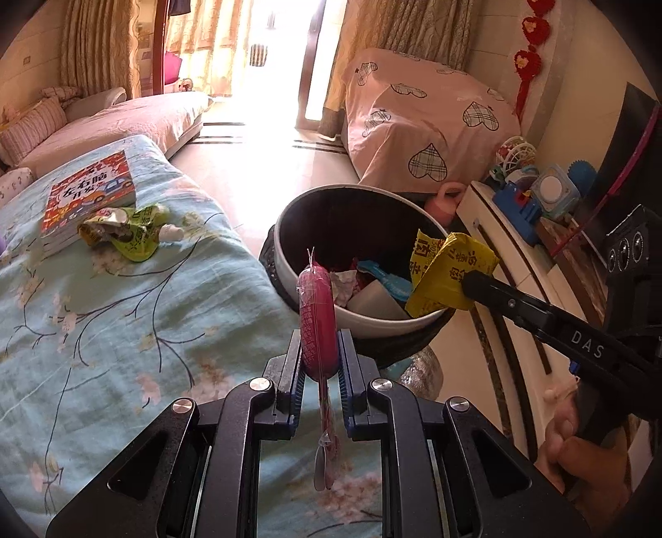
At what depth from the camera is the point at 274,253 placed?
9.52 inches

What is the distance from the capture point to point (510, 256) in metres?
0.790

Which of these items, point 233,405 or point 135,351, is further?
point 135,351

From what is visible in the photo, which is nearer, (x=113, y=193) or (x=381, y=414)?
(x=381, y=414)

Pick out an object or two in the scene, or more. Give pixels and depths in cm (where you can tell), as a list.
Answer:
- white cabinet [497, 232]: 86.9 cm
- green wrapper [124, 232]: 22.0 cm
- blue cloth [124, 331]: 17.1 cm
- sofa [124, 120]: 89.1 cm
- book [89, 195]
- pink-covered block [422, 124]: 98.9 cm

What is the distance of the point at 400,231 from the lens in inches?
13.06

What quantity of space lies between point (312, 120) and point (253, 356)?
2.231m

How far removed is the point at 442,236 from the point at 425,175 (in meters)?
0.986

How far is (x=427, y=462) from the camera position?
0.146 feet

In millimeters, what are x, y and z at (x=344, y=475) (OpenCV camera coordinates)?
(18, 136, 130)

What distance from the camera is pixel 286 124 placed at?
2057 mm

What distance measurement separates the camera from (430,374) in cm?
48.2

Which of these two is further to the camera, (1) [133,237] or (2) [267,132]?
(2) [267,132]

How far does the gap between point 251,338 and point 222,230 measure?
0.430 feet

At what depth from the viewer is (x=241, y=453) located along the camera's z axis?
50 millimetres

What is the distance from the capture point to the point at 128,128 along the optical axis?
0.812 meters

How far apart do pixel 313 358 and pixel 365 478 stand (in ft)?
0.387

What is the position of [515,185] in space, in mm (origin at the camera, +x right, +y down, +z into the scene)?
(844, -370, 807)
